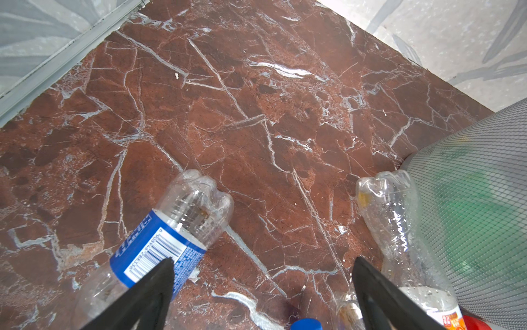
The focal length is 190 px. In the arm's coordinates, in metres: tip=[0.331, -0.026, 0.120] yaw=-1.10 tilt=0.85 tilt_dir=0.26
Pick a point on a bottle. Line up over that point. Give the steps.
Bottle: at (187, 221)
Going straight down, the gripper lands at: (236, 254)
Error right in the image ≈ -0.045 m
Error up in the image ≈ 0.026 m
Image right, in the arm's axes = (cos(yaw), sin(yaw)) = (cos(-1.10), sin(-1.10)) = (0.454, -0.891)
Image up, in the arm's axes = (-sin(yaw), cos(yaw)) = (0.891, 0.454)
Move = error right · image right + error up · image up = -0.045 · (0.454, -0.891) + 0.026 · (0.891, 0.454) = (0.003, 0.052) m
New position = tip + move = (0.331, -0.026) + (0.003, 0.052) = (0.334, 0.026) m
Length of the move = √(0.003² + 0.052²) = 0.052 m
Lined up before the move (within 0.02 m)? 0.052 ≥ 0.02, so no
